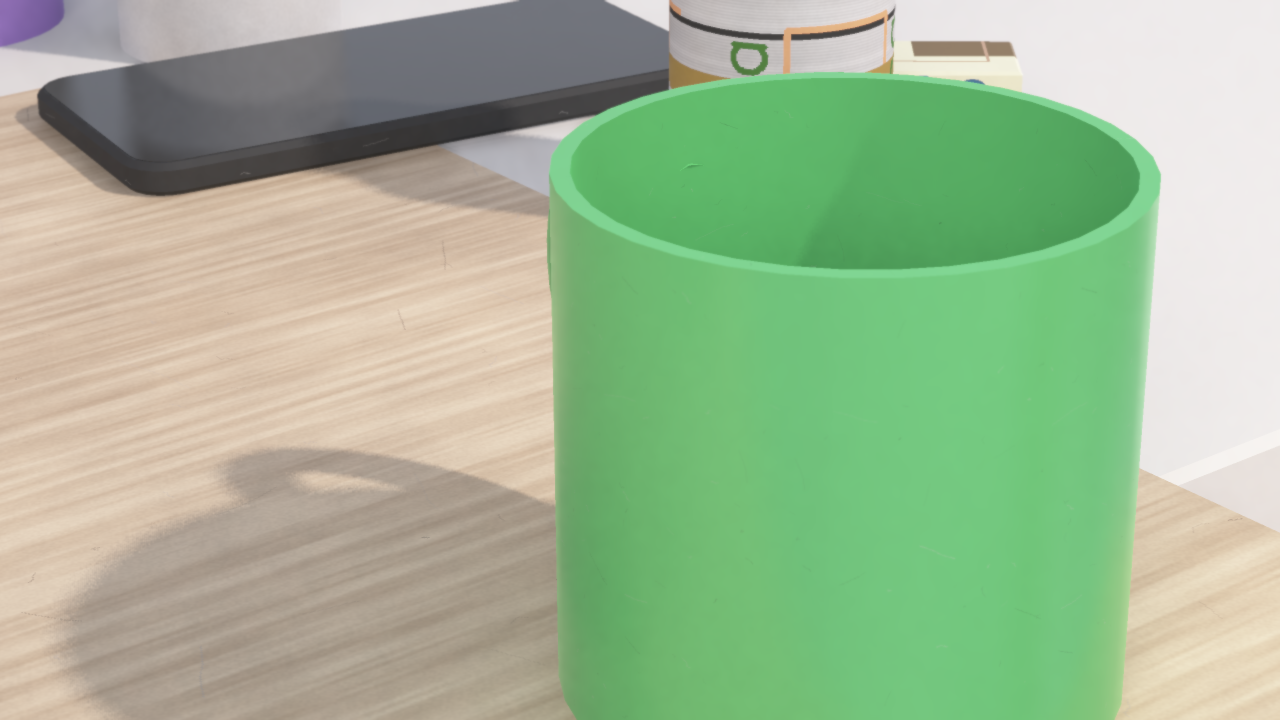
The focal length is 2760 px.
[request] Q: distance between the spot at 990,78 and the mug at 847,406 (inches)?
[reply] Looks like 11.4 in.
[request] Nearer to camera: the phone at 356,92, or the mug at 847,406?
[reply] The mug is closer.
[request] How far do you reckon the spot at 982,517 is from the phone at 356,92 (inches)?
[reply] Close to 13.1 in.
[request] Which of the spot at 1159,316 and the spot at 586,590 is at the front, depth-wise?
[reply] That would be the spot at 586,590.
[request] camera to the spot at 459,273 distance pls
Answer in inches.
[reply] I'd say 23.2 in.
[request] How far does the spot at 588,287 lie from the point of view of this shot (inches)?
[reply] Estimated at 15.2 in.
